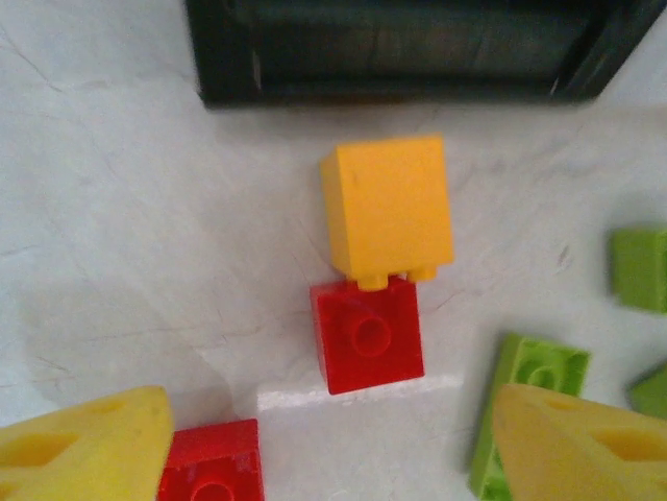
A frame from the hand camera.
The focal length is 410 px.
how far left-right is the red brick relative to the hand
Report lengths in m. That's 0.012 meters to the right.
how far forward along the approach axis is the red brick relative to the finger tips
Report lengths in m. 0.038 meters or so.
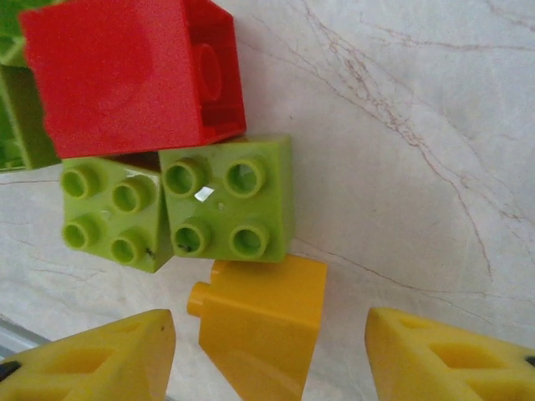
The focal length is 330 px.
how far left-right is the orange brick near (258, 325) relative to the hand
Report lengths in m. That's 0.003 meters to the left.
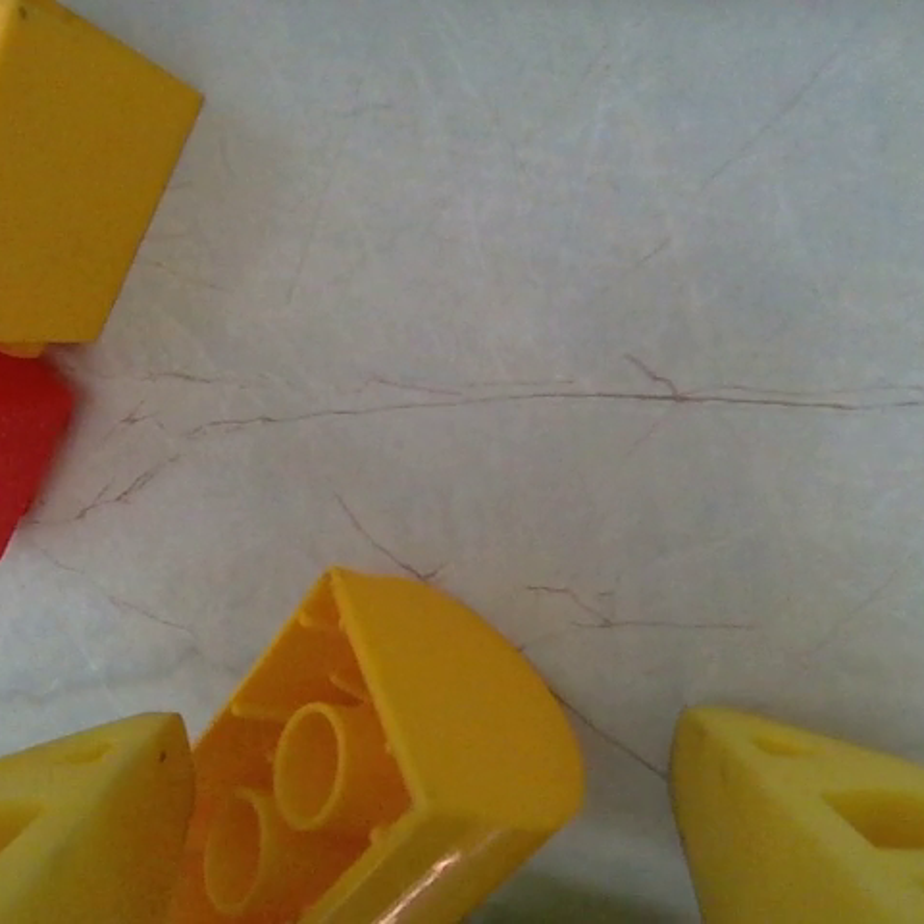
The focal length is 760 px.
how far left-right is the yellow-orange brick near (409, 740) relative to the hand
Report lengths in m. That's 0.002 meters to the left.
